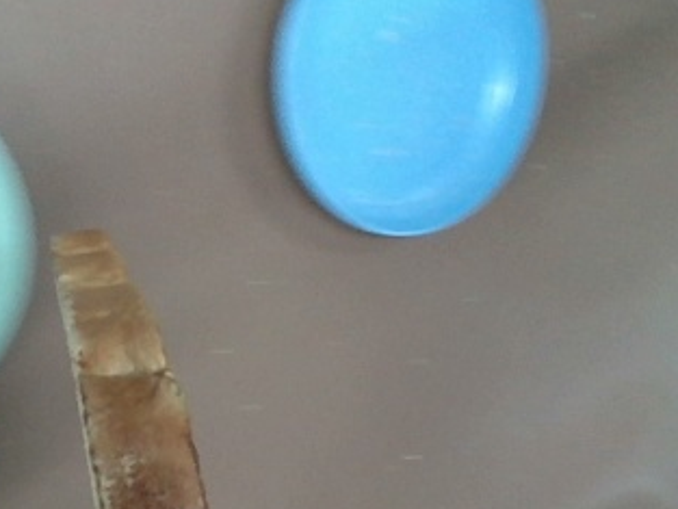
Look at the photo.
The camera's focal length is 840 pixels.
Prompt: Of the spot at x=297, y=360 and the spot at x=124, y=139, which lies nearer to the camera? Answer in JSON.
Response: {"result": "spot at x=124, y=139"}

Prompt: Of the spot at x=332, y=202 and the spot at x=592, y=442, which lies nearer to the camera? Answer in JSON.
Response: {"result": "spot at x=332, y=202"}

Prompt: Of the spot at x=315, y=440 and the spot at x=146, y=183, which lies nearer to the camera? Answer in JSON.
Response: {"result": "spot at x=146, y=183"}

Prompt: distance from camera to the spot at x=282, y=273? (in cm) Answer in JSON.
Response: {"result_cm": 53.5}

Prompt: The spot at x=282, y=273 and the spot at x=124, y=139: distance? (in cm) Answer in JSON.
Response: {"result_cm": 13.4}

